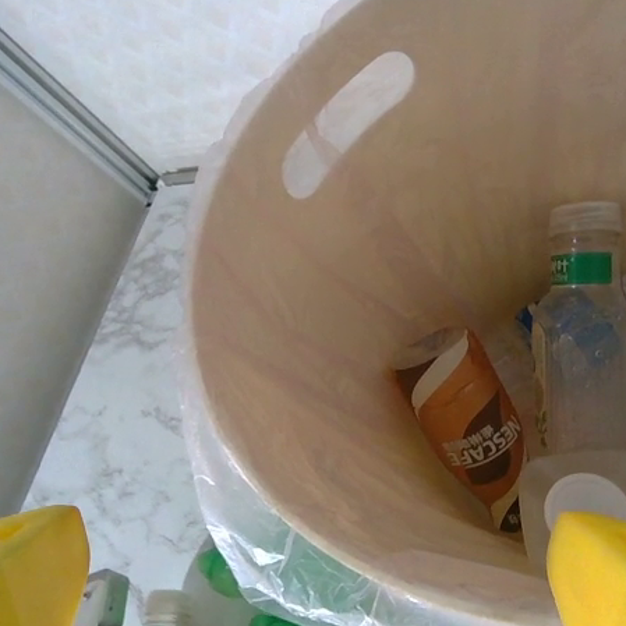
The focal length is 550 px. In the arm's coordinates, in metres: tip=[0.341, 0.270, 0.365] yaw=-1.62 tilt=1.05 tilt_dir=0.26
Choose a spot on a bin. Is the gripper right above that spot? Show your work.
Bin: pixel (381, 186)
Going straight down, the gripper lands at: (420, 574)
Error right in the picture ≈ -0.028 m
Error up in the picture ≈ 0.211 m
Picture right, in the arm's axes = (cos(yaw), sin(yaw)) = (cos(-1.62), sin(-1.62)) = (-0.049, -0.999)
Picture up, in the arm's axes = (-sin(yaw), cos(yaw)) = (0.999, -0.049)
Move = error right × picture right + error up × picture up = -0.028 × (-0.049, -0.999) + 0.211 × (0.999, -0.049) = (0.212, 0.018) m
New position = tip + move = (0.341, 0.270) + (0.212, 0.018) = (0.553, 0.288) m
Distance to move = √(0.212² + 0.018²) = 0.213 m
Lined up (within 0.02 m)? 0.213 ≥ 0.02, so no
